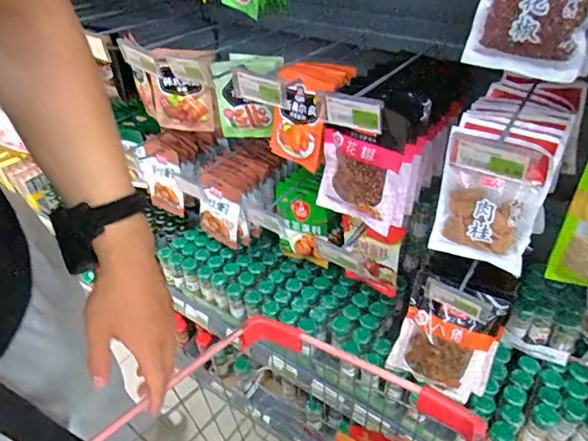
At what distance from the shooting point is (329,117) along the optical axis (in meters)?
0.59

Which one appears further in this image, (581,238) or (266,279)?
(266,279)

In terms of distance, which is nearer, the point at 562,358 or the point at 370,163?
the point at 370,163

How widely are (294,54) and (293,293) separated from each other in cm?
52.9

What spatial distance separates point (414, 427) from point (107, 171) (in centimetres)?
69.1

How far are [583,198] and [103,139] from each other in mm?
561

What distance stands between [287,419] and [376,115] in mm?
796

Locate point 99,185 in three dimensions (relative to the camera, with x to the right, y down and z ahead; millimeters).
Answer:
(-181, -32, 413)

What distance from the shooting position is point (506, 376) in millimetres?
781

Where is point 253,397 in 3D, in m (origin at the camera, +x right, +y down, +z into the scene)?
(-0.102, 0.453, 1.106)

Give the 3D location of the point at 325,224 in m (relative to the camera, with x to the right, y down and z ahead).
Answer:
(0.066, 0.008, 0.893)

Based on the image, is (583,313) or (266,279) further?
(266,279)

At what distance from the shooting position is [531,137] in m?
0.52

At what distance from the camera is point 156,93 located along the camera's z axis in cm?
87.9

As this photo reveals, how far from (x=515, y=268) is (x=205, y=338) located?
774 mm

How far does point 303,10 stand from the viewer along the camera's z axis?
0.87m

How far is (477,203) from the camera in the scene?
1.845 feet

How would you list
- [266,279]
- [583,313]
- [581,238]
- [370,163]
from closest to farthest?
[581,238] → [370,163] → [583,313] → [266,279]

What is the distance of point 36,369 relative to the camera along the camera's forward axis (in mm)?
478

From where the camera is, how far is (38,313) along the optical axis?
1.608ft

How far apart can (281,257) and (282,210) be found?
0.541 ft

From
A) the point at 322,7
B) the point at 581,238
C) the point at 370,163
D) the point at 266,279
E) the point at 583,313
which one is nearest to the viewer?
the point at 581,238

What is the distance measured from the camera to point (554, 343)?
769 millimetres
